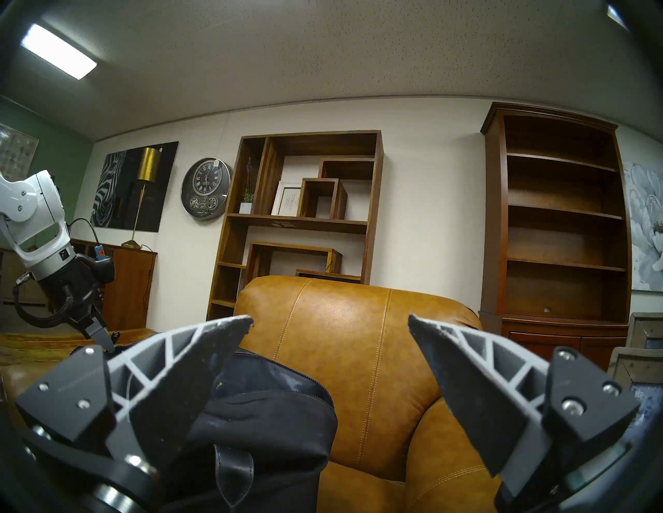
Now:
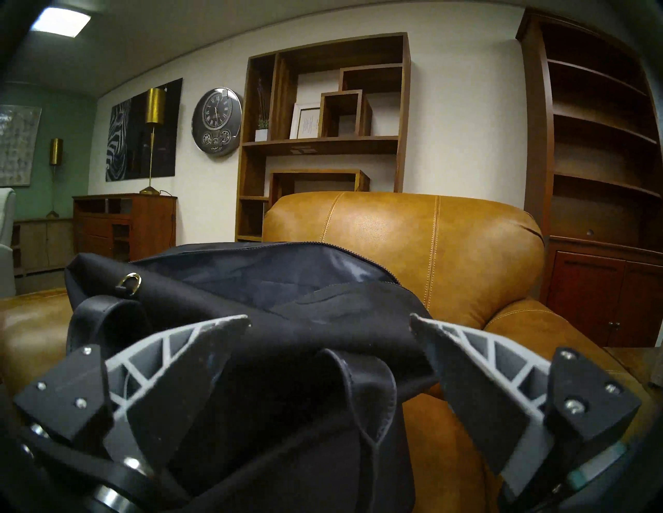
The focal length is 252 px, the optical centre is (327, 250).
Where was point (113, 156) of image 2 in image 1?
[100, 202]
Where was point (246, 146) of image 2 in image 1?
[230, 217]
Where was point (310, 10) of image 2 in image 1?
[300, 98]
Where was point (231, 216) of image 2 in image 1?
[208, 280]
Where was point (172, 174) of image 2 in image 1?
[156, 230]
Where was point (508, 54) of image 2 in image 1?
[472, 148]
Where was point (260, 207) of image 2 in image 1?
[237, 274]
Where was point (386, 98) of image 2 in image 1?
[360, 185]
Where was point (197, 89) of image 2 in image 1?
[191, 155]
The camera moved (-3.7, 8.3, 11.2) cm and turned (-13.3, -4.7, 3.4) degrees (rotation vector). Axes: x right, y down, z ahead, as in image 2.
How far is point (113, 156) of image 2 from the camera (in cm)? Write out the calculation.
Same point in image 1: (100, 202)
Lens distortion: too large to triangulate
Estimated depth ≈ 280.3 cm
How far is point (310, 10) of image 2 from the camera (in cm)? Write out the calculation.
Same point in image 1: (300, 98)
Lens distortion: too large to triangulate
Estimated depth ≈ 169.4 cm
